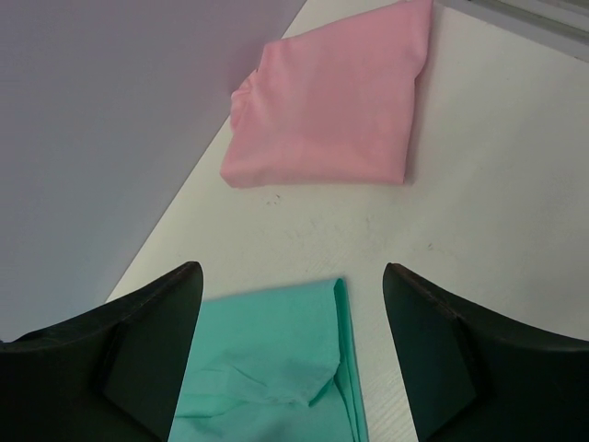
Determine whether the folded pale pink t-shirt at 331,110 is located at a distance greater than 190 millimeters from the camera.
yes
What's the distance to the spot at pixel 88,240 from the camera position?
54.9 centimeters
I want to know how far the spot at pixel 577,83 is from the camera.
26.1 centimeters
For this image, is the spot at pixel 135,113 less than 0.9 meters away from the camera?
yes
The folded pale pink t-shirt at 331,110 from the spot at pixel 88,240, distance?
42.2 centimeters
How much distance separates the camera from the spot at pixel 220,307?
44.7 centimeters
